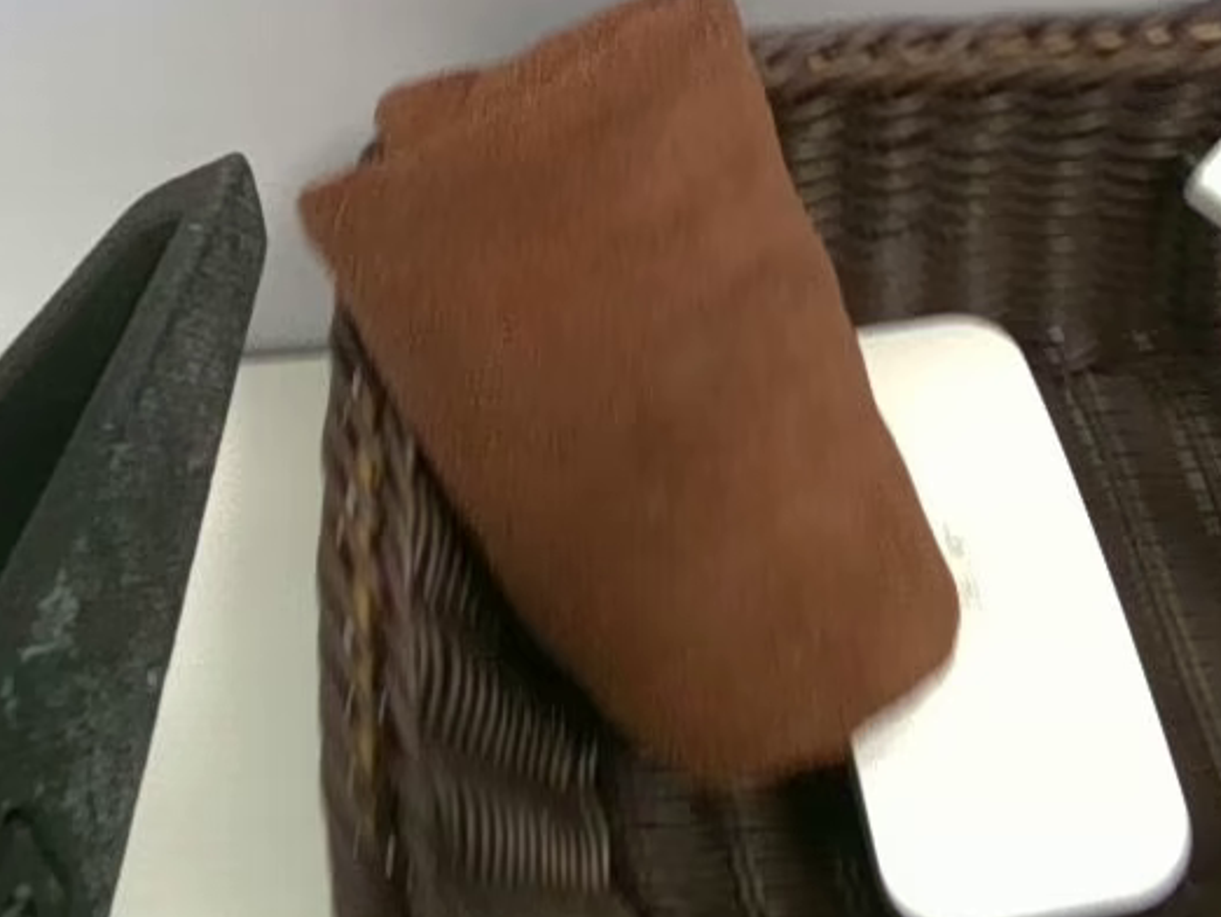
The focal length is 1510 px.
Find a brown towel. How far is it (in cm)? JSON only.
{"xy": [569, 246], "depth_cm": 24.4}
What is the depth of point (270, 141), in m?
0.33
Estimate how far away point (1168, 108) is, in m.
0.32
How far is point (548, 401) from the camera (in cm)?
25.1
